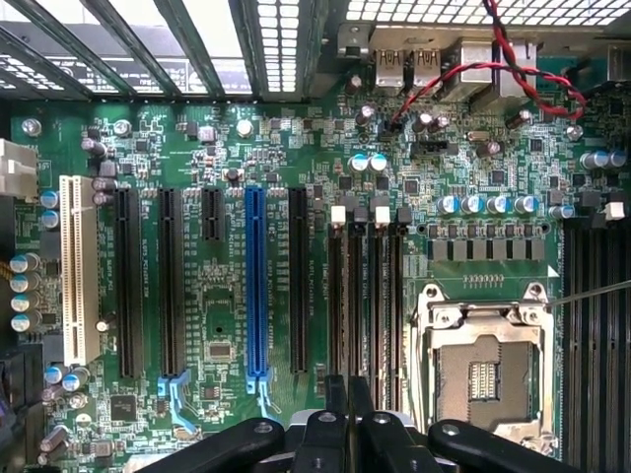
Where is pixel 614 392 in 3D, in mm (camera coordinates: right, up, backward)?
(160, -81, -205)

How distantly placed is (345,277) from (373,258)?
17mm

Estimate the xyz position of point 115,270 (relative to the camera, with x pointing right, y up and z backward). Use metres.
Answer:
(-0.096, -0.014, -0.186)

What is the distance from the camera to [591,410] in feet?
0.668

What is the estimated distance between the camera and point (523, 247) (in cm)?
19.4

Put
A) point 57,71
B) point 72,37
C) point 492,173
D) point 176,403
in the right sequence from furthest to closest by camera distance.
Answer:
point 492,173 → point 176,403 → point 57,71 → point 72,37

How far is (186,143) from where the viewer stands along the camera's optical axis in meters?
0.189

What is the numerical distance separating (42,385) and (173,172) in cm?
11.9

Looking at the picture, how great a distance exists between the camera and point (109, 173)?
0.185 metres

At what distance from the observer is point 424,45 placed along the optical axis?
17.4 centimetres

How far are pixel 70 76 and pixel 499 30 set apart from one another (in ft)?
0.530

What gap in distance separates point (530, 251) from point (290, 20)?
15.9 centimetres

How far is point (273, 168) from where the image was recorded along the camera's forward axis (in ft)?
0.630

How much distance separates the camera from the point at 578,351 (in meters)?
0.201

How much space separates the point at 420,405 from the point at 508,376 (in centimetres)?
4.9

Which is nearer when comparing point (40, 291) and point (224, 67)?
point (224, 67)

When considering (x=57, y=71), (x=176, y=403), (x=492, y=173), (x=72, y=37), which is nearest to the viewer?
(x=72, y=37)

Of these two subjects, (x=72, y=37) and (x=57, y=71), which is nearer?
(x=72, y=37)

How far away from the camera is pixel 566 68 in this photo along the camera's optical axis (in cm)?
19.2

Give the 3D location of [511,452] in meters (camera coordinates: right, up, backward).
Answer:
(0.043, -0.046, -0.084)

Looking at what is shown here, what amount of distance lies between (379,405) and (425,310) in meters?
0.053

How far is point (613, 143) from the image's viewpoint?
20.3 cm
